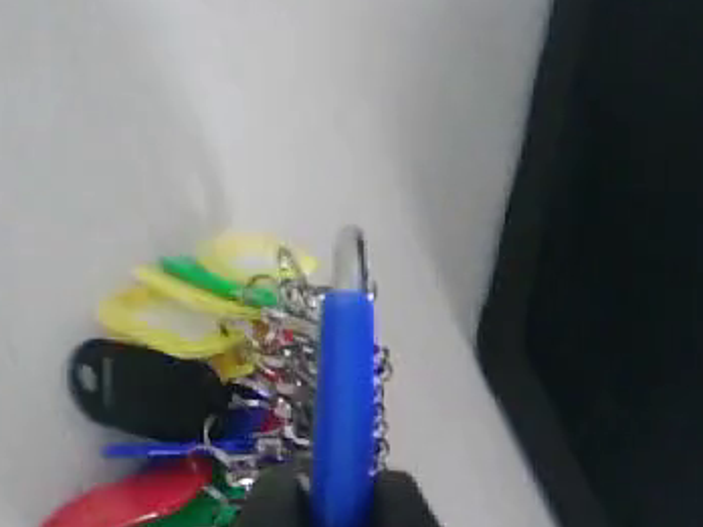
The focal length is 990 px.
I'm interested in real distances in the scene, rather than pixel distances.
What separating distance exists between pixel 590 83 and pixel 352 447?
24.1 centimetres

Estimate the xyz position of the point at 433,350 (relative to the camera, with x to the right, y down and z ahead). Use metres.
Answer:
(0.025, 0.026, 0.300)

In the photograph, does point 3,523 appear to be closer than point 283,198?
Yes

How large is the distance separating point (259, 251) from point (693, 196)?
5.97 inches

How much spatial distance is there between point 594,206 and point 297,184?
3.76 inches

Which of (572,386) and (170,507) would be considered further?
(572,386)

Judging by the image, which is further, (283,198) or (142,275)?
(283,198)

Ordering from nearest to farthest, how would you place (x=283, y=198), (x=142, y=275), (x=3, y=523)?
(x=3, y=523) → (x=142, y=275) → (x=283, y=198)

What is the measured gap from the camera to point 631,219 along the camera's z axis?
1.056 feet

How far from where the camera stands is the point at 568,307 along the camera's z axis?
0.30 m

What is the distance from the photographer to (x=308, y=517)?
10.3cm

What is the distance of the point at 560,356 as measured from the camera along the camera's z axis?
0.975ft

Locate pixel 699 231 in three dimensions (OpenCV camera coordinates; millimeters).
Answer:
(116, -11, 334)

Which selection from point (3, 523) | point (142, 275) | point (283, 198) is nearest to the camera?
point (3, 523)

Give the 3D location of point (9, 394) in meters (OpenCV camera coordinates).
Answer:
(-0.085, 0.033, 0.248)

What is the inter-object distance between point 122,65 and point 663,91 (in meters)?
0.18

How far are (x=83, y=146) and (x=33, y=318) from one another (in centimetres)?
4.8

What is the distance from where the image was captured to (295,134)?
29.5cm

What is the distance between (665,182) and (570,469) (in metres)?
0.10

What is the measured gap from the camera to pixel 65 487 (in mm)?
249

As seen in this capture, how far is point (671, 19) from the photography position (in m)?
0.35

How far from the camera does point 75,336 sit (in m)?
0.26

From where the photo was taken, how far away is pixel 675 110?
1.112 feet
